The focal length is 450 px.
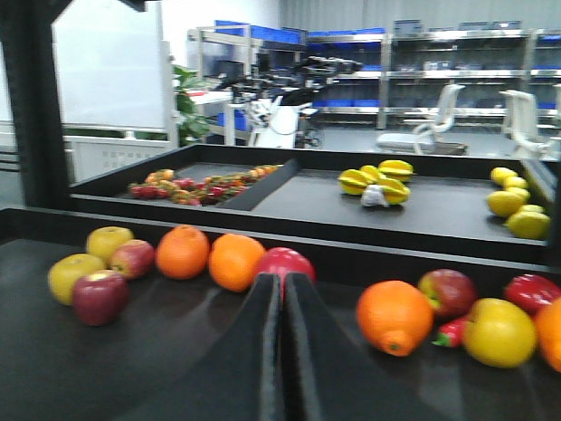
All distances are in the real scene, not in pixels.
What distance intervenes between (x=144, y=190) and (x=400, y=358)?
0.911 metres

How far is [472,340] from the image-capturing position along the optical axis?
55.9 cm

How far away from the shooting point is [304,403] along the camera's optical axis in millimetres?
68

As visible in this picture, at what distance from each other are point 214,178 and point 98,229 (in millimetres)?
533

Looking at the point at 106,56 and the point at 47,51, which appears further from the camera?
the point at 106,56

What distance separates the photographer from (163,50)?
1540mm

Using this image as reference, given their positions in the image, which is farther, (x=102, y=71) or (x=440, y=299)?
(x=102, y=71)

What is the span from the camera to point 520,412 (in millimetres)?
499

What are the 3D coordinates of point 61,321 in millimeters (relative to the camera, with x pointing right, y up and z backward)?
(-326, -165, -680)

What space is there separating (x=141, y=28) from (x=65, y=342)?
1.228 meters

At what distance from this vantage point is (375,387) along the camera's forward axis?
70 millimetres

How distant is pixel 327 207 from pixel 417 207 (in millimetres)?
235

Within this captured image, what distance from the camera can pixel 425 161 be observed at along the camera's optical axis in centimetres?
146.6

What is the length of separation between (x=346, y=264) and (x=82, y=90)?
1.392 metres

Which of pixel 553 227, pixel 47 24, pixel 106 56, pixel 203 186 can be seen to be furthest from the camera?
pixel 106 56

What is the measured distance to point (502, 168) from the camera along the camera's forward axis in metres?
1.342

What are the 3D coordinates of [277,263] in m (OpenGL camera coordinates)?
(-0.005, -0.080, -0.674)

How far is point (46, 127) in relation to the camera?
38.93 inches

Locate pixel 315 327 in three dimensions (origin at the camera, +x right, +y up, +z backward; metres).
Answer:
(0.007, -0.023, -0.089)

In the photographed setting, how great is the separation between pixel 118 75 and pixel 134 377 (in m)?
1.342

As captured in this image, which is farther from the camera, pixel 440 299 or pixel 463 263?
pixel 463 263

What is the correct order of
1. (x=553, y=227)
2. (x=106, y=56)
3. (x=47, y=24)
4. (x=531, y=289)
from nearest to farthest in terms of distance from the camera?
(x=531, y=289)
(x=553, y=227)
(x=47, y=24)
(x=106, y=56)

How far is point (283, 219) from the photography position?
0.904 metres
